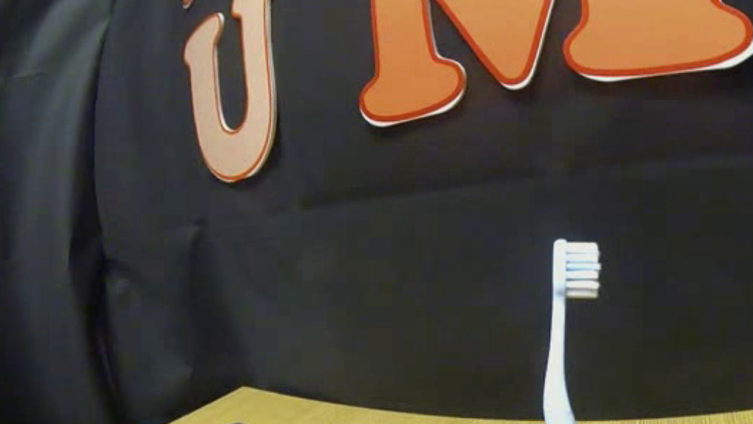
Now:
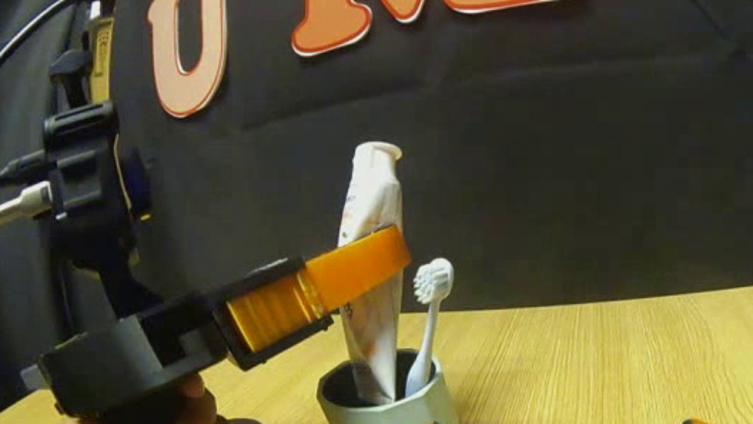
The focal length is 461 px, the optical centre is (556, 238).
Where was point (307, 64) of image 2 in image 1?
[382, 136]
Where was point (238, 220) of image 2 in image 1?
[307, 306]
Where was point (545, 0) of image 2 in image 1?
[705, 68]
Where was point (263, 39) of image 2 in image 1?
[320, 95]
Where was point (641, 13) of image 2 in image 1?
out of view
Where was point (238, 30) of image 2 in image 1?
[289, 82]
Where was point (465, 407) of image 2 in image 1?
out of view
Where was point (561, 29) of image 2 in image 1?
[715, 105]
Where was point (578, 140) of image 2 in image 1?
[739, 245]
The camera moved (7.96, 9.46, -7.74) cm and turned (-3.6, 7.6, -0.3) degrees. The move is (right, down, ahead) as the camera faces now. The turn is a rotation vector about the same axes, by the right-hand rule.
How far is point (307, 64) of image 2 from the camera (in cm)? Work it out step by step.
In image 1: (382, 136)
Lens distortion: too large to triangulate
Depth by eye ≈ 44.8 cm
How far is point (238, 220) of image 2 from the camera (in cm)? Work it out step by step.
In image 1: (307, 306)
Lens distortion: too large to triangulate
Depth by eye ≈ 55.7 cm
